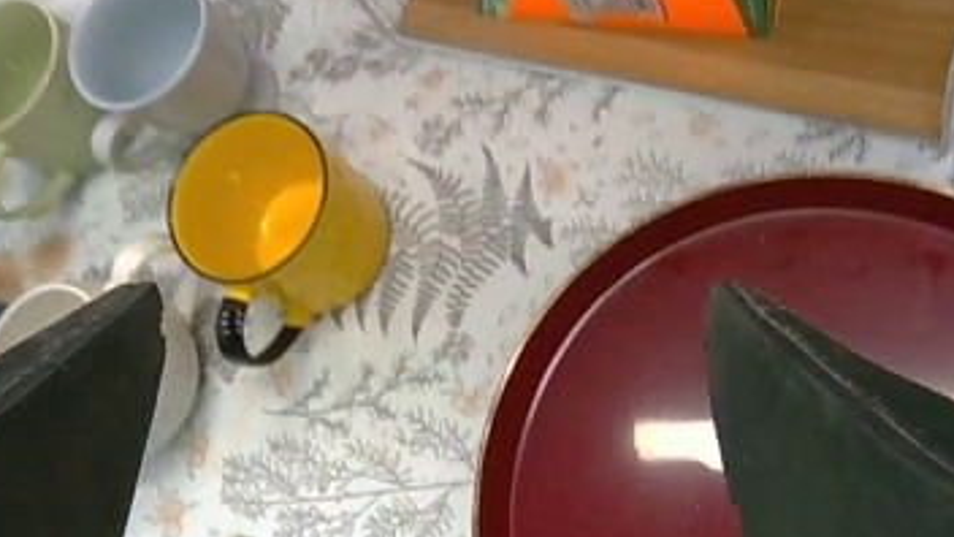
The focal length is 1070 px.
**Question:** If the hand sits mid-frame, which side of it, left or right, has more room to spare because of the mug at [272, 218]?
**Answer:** Right

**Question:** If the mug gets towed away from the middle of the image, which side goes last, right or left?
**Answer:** Right

